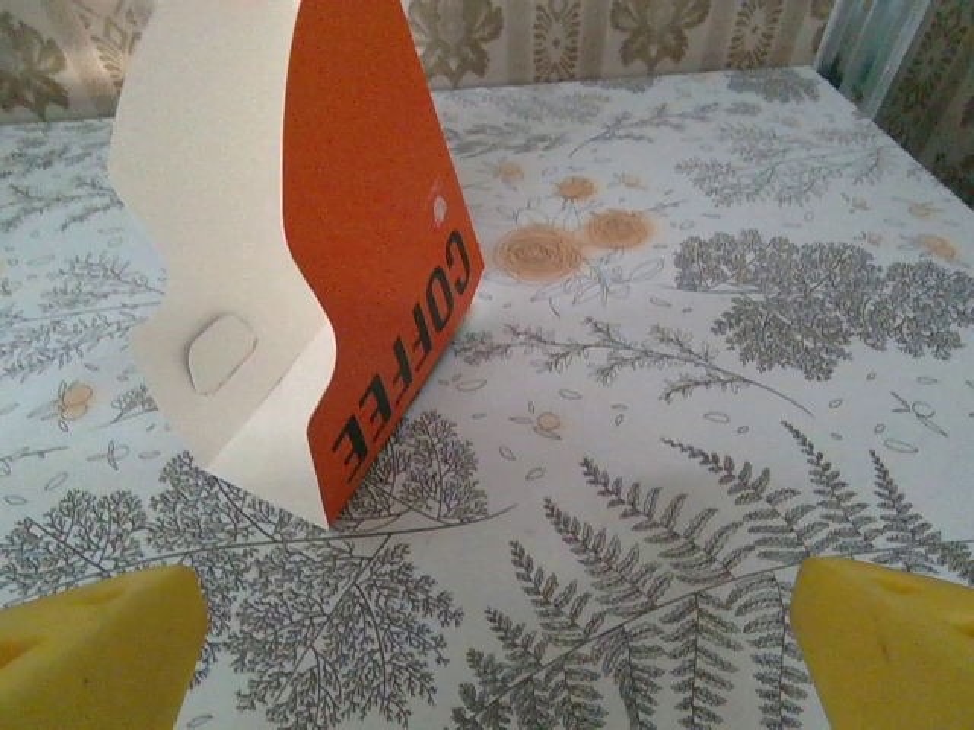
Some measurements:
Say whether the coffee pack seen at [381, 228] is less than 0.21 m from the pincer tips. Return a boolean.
True
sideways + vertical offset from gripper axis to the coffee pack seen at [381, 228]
Left: 0.032 m; up: 0.035 m
